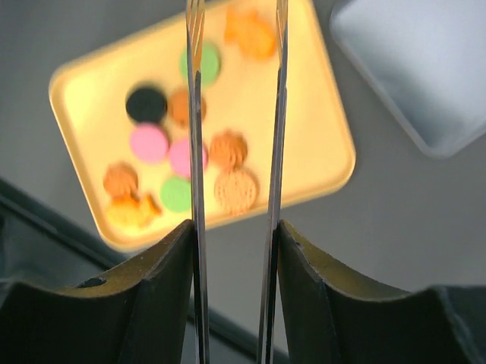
To find the orange swirl cookie at (235,186) in the image after spotting the black cookie at (146,105), should I look left or right?
Answer: Right.
Putting the black cookie at (146,105) and the orange swirl cookie at (235,186) in a lunchbox without changing their sideways order in the image, on which side does the black cookie at (146,105) end up: left or right?
Answer: Left.
Starting from the centre of the picture, which direction leads toward the yellow tray at (88,89), left or right?
Answer: Left.
